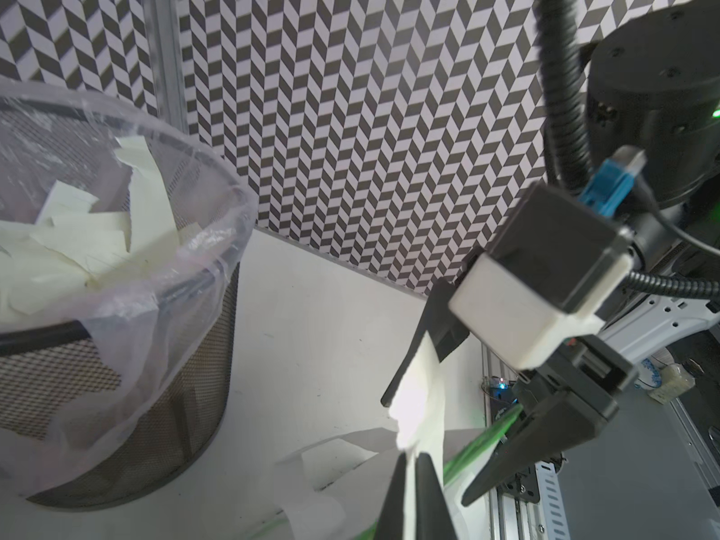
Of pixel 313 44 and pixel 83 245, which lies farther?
pixel 313 44

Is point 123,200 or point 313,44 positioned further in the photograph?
point 313,44

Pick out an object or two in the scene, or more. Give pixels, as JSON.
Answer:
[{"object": "receipt", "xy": [419, 402]}]

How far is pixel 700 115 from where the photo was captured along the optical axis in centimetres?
10.1

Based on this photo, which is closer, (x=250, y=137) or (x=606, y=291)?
(x=606, y=291)

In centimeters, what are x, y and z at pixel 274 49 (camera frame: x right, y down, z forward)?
(-13.4, -33.8, 54.6)

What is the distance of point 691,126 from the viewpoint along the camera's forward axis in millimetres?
104

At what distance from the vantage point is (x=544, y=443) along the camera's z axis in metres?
0.125

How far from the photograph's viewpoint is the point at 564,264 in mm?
71

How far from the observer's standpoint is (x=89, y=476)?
0.852 ft

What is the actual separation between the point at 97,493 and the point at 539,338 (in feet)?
1.270

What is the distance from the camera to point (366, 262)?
74.9 centimetres

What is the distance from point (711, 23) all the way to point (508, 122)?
0.449 meters

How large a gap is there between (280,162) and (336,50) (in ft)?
0.732

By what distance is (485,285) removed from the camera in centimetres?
8.5

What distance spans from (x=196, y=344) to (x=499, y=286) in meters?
0.205

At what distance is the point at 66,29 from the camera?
1.487ft

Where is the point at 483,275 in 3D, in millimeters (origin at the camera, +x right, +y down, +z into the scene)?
(37, 2, 85)
